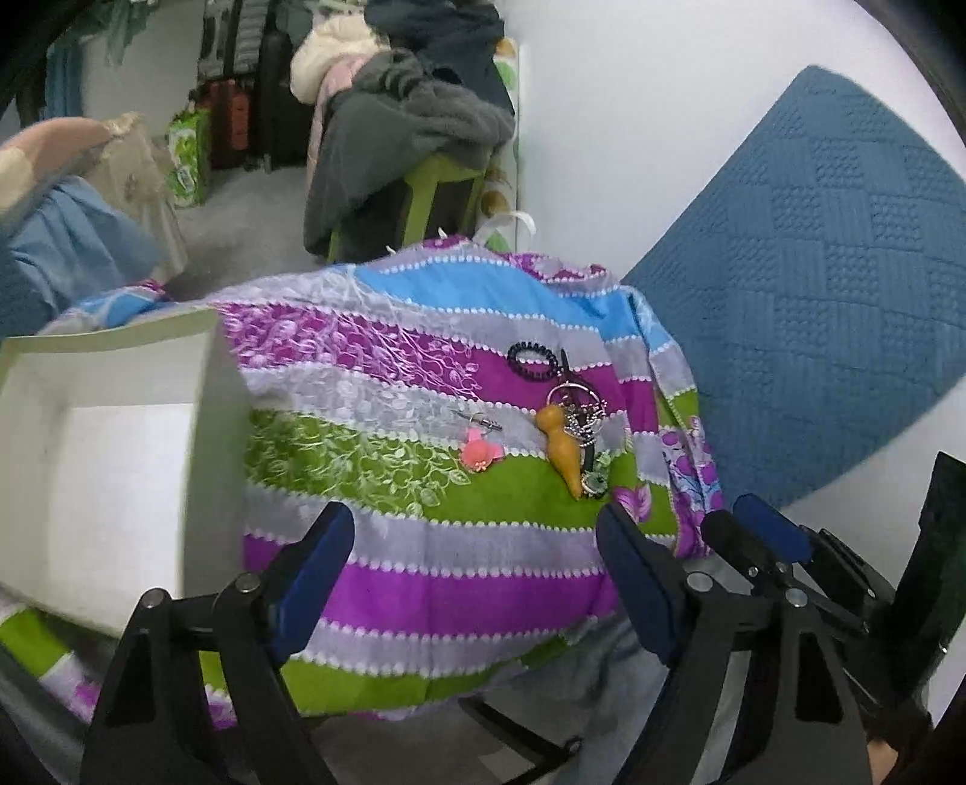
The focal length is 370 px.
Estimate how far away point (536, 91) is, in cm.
64.0
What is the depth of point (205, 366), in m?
0.155
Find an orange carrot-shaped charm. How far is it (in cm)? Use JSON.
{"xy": [561, 445], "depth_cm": 32.0}
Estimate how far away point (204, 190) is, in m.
0.936
